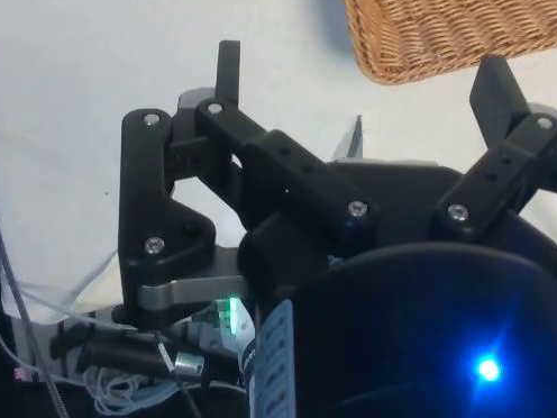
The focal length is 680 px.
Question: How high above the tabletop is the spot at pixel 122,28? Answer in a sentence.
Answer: It's 0.000 meters up.

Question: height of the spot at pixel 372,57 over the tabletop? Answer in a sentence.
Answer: Its height is 0.066 meters.

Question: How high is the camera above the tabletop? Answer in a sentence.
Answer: It's 0.556 meters up.

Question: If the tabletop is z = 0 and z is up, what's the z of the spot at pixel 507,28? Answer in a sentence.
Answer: Its height is 0.042 meters.

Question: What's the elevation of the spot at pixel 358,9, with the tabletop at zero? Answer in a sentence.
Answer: Its height is 0.067 meters.

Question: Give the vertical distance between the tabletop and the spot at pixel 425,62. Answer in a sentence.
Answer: It's 0.056 meters up.

